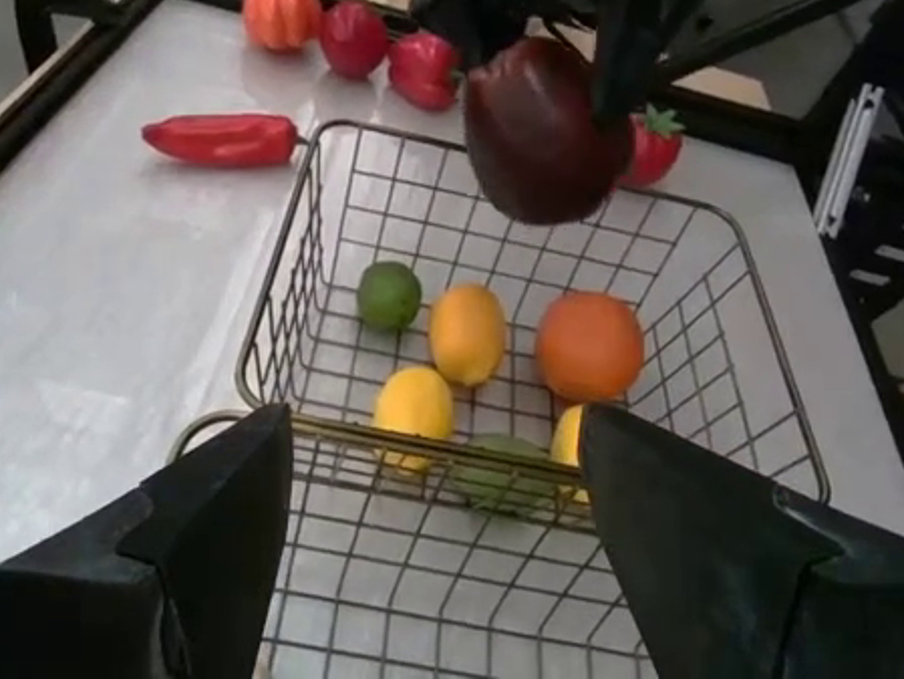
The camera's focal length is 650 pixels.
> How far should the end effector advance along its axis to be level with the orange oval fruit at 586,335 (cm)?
29.9 cm in the pointing direction.
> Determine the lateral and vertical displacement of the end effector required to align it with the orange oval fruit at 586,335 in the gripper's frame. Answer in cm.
Move 12.5 cm right and 9.7 cm down.
